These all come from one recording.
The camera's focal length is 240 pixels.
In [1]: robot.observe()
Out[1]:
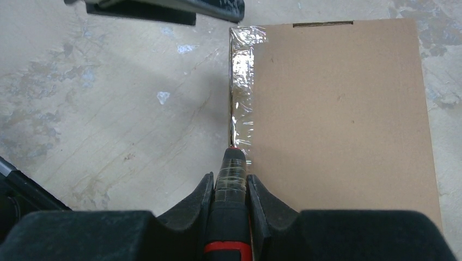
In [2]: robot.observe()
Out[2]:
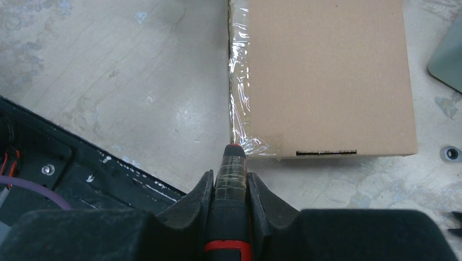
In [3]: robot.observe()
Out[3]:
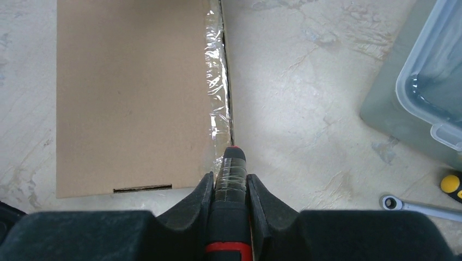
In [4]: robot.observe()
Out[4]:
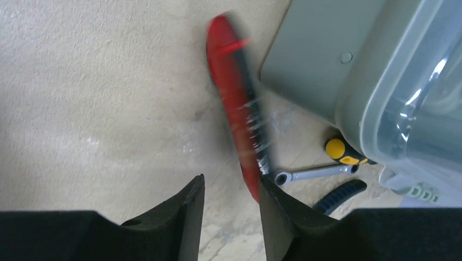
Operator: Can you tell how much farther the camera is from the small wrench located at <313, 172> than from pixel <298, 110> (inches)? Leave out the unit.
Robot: 1.5
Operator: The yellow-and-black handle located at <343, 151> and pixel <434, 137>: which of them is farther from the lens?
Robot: yellow-and-black handle located at <343, 151>
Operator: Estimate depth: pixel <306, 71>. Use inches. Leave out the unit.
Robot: 5.3
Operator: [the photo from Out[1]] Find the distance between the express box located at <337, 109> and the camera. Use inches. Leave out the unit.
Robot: 8.8
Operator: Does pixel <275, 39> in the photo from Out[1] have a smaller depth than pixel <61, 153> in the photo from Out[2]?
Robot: yes
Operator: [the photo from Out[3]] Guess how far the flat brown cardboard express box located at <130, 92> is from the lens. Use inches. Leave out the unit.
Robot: 9.8
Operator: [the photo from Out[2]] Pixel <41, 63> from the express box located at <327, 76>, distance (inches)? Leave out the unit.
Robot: 14.3
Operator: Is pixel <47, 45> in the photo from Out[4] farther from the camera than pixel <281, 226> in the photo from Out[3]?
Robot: yes
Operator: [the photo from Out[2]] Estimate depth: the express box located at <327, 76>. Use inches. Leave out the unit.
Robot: 9.4
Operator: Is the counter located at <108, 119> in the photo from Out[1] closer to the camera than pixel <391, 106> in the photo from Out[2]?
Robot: no
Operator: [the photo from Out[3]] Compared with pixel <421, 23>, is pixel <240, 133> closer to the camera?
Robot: no
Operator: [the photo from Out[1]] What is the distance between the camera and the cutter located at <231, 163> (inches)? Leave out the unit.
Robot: 5.5
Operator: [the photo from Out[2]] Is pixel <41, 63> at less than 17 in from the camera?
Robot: yes
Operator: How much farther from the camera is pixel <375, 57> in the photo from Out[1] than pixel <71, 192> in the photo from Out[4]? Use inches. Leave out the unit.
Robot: 2.9
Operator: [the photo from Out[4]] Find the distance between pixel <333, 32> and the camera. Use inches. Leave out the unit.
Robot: 4.9
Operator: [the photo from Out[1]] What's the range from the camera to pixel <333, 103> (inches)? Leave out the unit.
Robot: 8.8
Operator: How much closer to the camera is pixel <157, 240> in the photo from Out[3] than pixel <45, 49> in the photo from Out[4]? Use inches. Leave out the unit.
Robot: 3.1
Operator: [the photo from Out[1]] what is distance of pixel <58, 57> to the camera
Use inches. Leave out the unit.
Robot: 12.6
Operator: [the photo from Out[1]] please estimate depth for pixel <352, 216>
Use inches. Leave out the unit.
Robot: 1.4
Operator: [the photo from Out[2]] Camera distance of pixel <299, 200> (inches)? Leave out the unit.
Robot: 11.4
